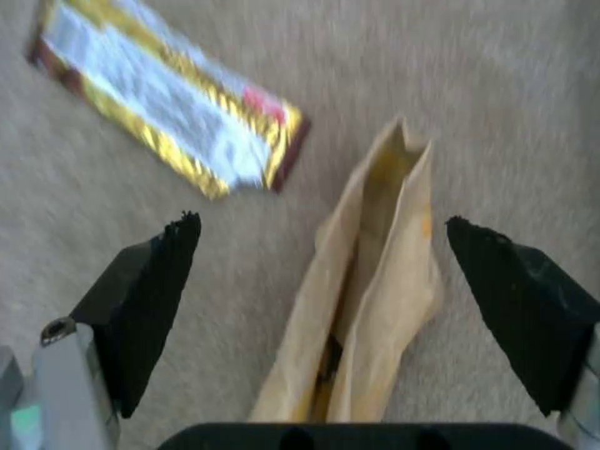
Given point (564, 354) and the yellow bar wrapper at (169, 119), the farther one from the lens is the yellow bar wrapper at (169, 119).
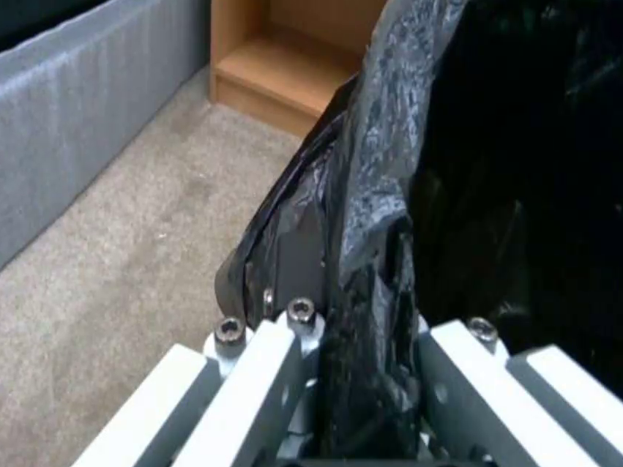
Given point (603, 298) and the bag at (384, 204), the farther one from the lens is point (603, 298).
